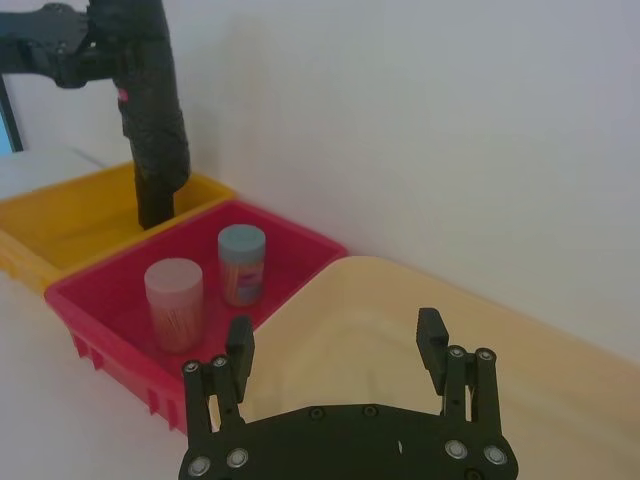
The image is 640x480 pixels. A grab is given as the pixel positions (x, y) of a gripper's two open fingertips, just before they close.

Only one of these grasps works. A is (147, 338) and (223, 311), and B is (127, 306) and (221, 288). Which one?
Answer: B

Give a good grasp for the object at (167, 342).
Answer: [[135, 306], [215, 293]]

